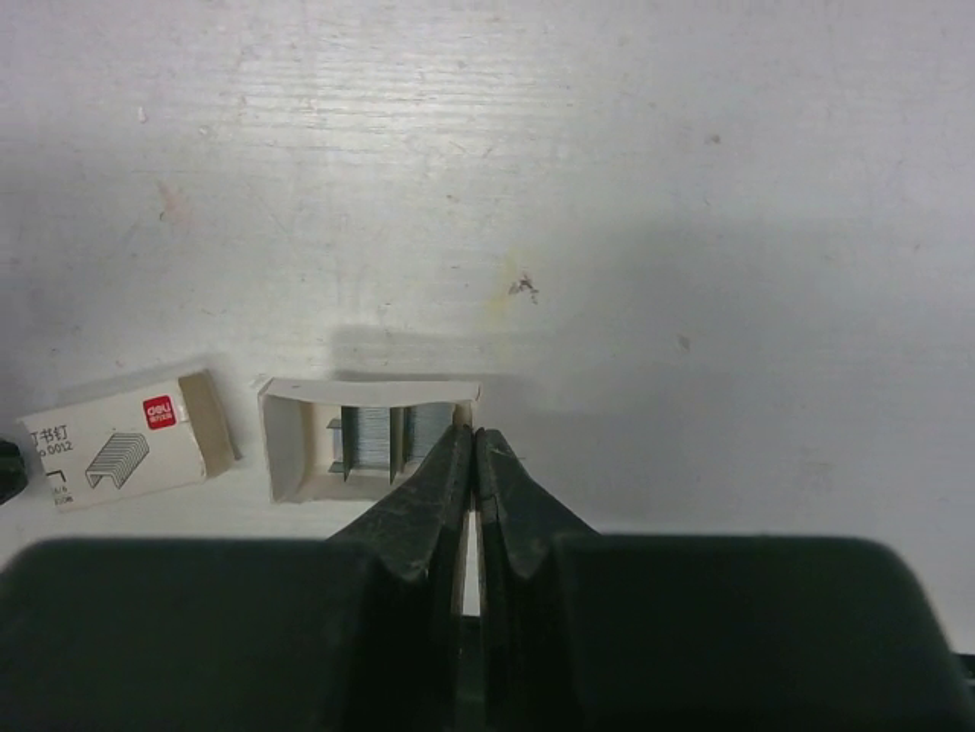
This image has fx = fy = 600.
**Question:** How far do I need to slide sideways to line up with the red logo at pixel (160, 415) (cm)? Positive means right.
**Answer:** -8.6

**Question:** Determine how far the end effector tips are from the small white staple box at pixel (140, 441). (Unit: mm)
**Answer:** 94

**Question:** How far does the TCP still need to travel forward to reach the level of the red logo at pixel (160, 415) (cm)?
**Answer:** 1.2

